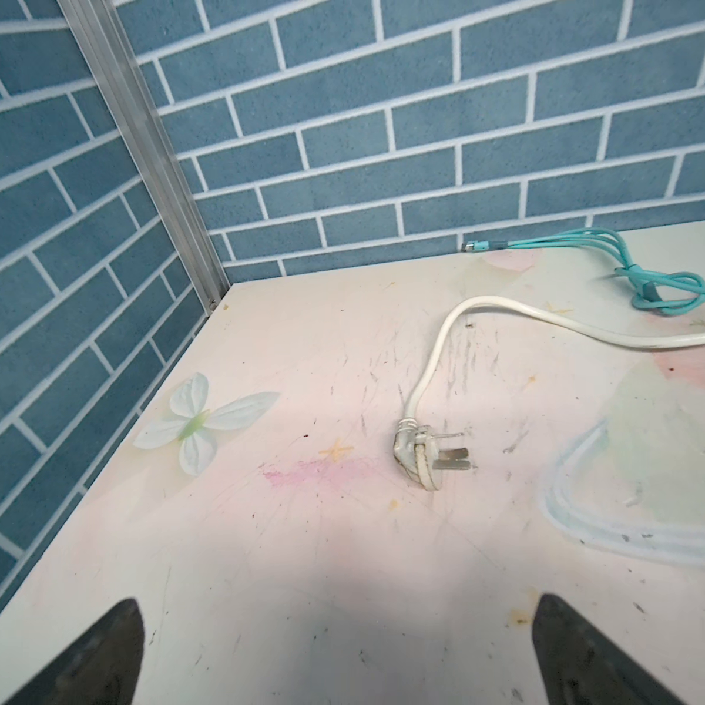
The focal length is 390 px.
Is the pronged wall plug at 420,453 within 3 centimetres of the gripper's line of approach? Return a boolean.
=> false
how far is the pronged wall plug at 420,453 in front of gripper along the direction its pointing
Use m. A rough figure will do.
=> Around 0.13 metres to go.
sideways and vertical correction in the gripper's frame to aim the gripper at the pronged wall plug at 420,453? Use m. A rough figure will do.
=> Move the gripper 0.05 metres to the right and 0.06 metres down.
